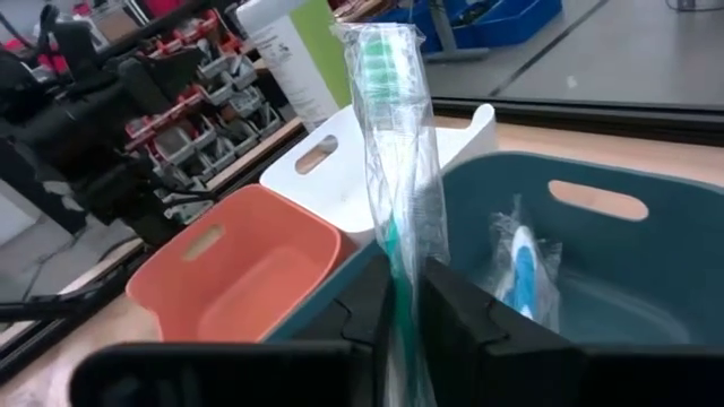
Checking the surface at <666, 122> against the teal tray at <634, 244>, the one with less depth is the teal tray at <634, 244>.
Going straight from the surface at <65, 45> to the teal tray at <634, 244> covers 51.2 cm.
Between the surface at <527, 170> and the surface at <666, 122>, the distance is 14.3 cm.
Between the surface at <433, 71> and the surface at <312, 166>, the lens is nearest to the surface at <312, 166>.
Checking the surface at <649, 29> against the surface at <65, 45>, the one with less depth is the surface at <65, 45>.
